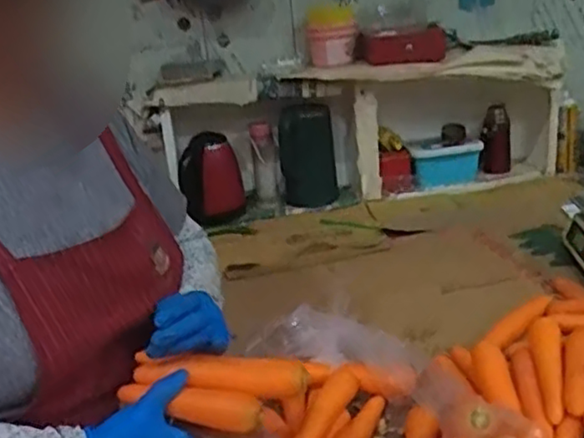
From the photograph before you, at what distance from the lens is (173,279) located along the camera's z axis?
2.720 feet

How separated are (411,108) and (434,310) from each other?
72.4cm

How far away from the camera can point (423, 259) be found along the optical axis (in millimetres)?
1309

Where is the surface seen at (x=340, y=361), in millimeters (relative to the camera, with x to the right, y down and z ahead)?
(64, 190, 888)

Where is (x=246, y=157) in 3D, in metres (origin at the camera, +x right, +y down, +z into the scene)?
(-0.120, -0.160, 1.730)

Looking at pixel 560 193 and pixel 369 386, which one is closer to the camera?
pixel 369 386

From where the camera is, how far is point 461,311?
3.640 ft

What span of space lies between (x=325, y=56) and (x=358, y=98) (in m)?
0.13

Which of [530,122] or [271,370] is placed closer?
[271,370]

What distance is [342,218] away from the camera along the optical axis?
1587mm

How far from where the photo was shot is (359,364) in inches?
34.56

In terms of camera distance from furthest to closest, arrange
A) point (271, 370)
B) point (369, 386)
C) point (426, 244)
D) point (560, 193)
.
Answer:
point (560, 193)
point (426, 244)
point (369, 386)
point (271, 370)

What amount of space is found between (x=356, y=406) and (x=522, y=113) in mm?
1136

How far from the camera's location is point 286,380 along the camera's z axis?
64.8 cm

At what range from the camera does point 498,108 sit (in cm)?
174.5

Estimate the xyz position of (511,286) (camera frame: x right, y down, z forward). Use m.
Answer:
(0.384, 0.118, 1.181)

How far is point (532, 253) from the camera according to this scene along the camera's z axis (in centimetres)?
129.8

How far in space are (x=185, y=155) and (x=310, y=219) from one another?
36.0 cm

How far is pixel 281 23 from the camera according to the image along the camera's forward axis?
169.8 centimetres

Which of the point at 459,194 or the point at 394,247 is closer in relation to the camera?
the point at 394,247

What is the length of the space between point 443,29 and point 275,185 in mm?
563

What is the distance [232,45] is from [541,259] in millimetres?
892

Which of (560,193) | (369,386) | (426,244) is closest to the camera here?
(369,386)
